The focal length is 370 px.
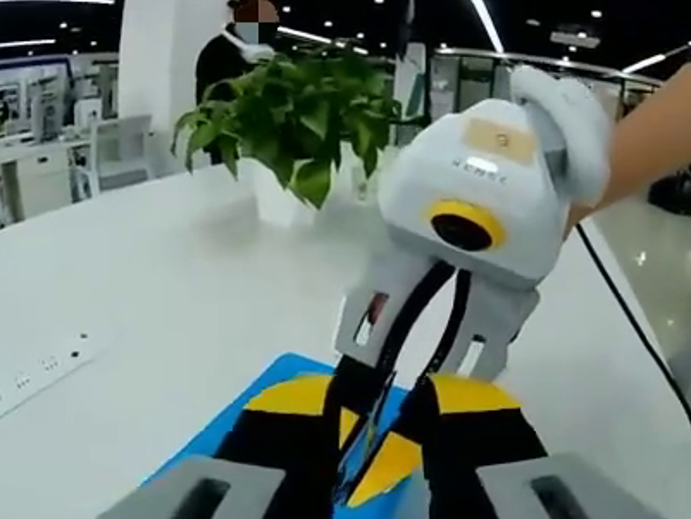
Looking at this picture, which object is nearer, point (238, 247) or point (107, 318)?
point (107, 318)

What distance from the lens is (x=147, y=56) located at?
2.58m

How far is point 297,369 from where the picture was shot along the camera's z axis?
265 mm

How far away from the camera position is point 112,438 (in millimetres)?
222

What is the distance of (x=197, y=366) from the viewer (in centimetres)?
31.9

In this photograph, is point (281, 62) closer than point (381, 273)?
No

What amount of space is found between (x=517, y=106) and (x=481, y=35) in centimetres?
582.4

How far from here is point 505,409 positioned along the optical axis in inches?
3.29

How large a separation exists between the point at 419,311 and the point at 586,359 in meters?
0.28

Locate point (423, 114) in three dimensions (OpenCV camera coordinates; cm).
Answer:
(40.9, -76.8, 180.0)

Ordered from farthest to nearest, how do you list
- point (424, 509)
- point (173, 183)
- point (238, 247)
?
1. point (173, 183)
2. point (238, 247)
3. point (424, 509)

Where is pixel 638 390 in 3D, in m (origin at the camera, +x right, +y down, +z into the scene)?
(0.284, 0.145, 0.259)

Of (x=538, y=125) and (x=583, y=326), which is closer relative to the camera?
(x=538, y=125)

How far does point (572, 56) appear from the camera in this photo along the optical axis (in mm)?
4224

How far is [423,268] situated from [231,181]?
0.91 metres

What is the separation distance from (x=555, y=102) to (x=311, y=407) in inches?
4.97

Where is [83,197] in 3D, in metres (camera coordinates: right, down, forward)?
(-1.877, -0.363, 2.075)

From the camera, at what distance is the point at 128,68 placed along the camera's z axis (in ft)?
9.03

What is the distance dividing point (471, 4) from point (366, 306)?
5301 millimetres

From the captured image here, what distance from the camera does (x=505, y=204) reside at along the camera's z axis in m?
0.10

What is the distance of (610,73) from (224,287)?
6305mm

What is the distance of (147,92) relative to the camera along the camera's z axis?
8.906 ft

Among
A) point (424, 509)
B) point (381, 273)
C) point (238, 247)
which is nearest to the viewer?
point (381, 273)
